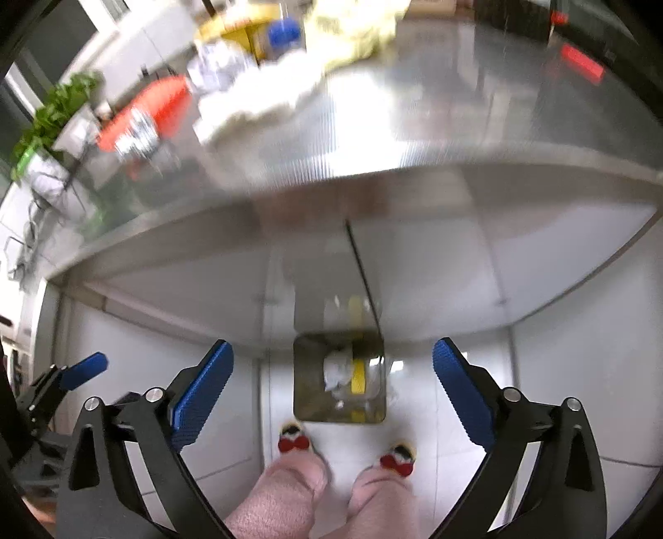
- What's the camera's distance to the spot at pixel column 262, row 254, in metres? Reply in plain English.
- In this image, the depth of the spot at pixel column 262, row 254 is roughly 0.200 metres.
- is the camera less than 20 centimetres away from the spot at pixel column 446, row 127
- Yes.
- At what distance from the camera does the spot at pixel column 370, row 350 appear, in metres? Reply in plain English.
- Seen from the camera, the spot at pixel column 370, row 350 lies at a depth of 0.557 metres.
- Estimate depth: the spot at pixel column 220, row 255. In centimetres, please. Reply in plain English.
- Measured from the camera, the spot at pixel column 220, row 255 is 19.4 centimetres away.
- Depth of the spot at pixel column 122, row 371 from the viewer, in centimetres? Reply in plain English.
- The spot at pixel column 122, row 371 lies at roughly 33.8 centimetres from the camera.
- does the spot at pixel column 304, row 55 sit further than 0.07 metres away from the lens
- Yes.
